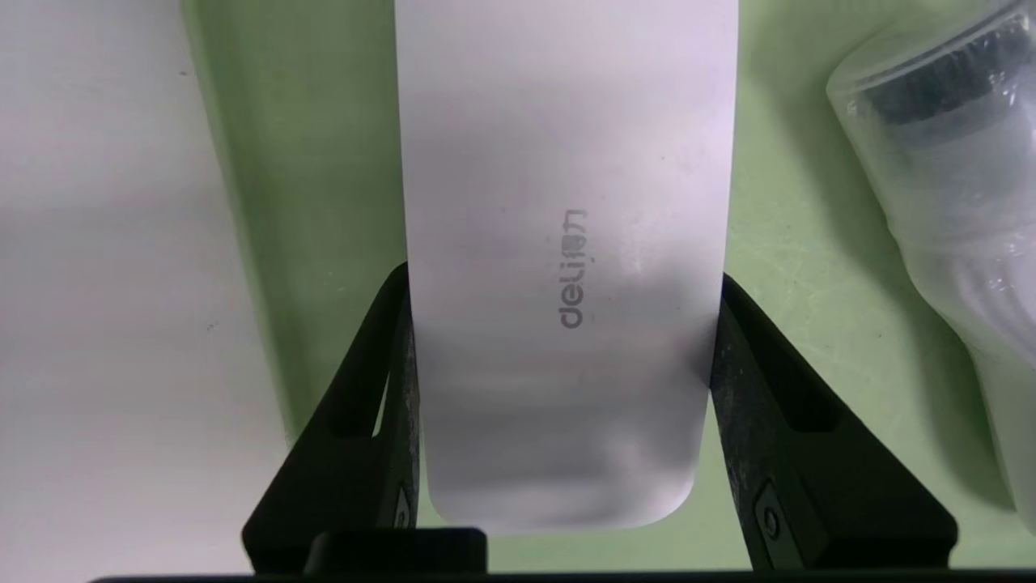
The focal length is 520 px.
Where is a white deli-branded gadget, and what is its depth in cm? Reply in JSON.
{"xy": [566, 94], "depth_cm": 10.1}
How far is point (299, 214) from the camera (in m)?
0.127
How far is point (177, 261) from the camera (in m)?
0.131
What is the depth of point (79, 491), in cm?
14.7
